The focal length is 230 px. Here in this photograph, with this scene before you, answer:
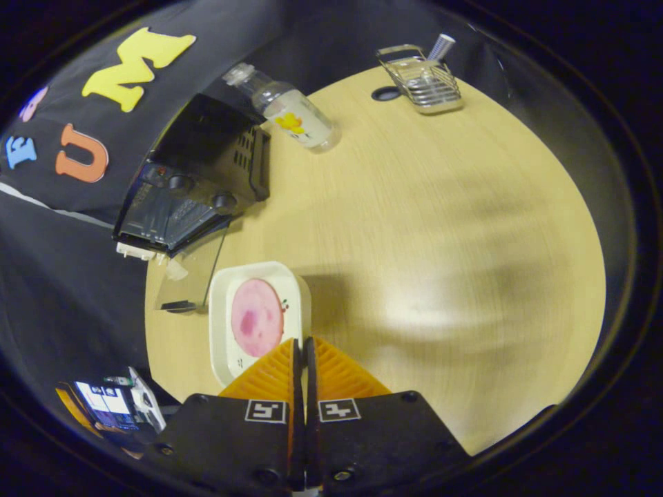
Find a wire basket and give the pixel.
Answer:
(423, 79)

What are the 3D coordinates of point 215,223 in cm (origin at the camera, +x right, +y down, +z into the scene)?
(-20.0, -5.0, 34.7)

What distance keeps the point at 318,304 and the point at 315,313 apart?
1.2 cm

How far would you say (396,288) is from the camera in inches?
7.74

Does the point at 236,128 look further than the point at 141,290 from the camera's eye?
No

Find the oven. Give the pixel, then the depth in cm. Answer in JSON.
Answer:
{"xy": [202, 179], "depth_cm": 23.4}

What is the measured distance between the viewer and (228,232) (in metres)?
0.370

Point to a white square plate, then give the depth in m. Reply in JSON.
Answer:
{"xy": [240, 357], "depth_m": 0.170}

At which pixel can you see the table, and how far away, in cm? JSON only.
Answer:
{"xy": [443, 241], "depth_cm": 18.5}

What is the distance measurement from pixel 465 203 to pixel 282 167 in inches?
11.23

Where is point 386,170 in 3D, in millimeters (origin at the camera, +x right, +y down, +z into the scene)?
(66, -101, 237)

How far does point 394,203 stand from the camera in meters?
0.222

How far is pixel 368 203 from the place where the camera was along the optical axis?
0.238 m

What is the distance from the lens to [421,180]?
21.2cm

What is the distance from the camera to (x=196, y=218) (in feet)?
1.281

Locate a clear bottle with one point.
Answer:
(291, 114)

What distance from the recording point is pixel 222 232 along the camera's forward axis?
1.092 feet

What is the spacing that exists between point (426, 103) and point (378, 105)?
3.84 inches

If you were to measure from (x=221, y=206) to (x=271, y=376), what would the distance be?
0.265m

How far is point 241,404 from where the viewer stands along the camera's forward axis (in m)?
0.058

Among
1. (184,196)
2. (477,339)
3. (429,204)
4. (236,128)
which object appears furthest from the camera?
(236,128)

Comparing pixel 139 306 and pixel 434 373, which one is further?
pixel 139 306
